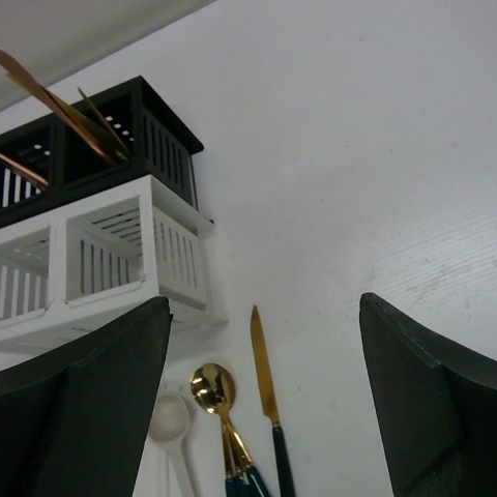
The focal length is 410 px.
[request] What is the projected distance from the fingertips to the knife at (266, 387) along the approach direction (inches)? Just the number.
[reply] 2.7
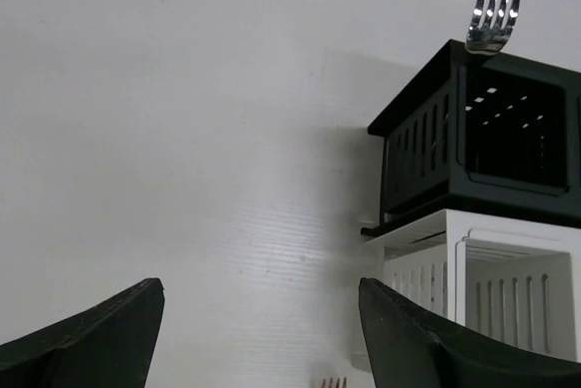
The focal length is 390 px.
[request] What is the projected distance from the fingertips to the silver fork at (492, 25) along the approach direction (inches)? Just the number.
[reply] 6.4
